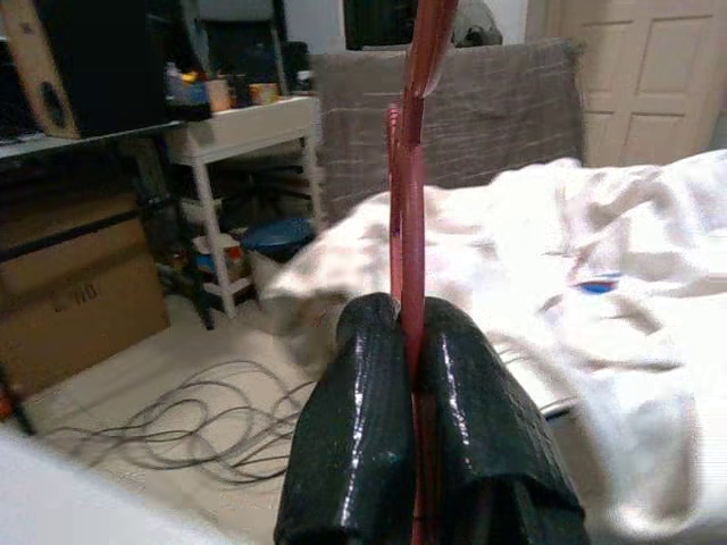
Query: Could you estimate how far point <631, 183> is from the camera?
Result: 404 mm
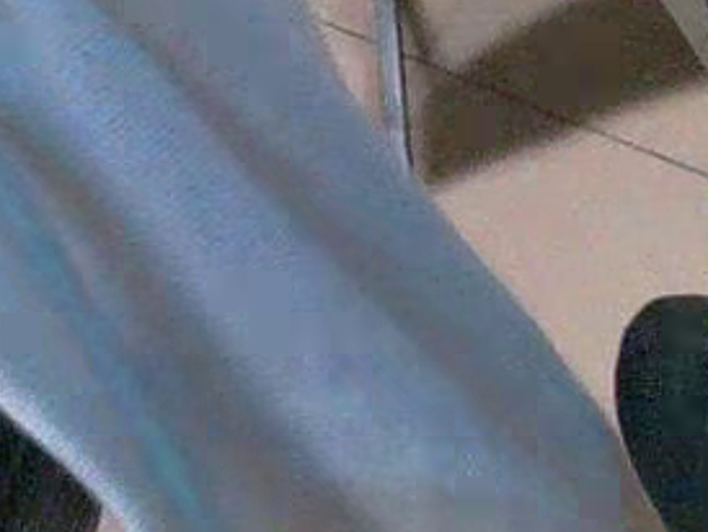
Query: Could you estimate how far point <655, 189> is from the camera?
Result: 888 mm
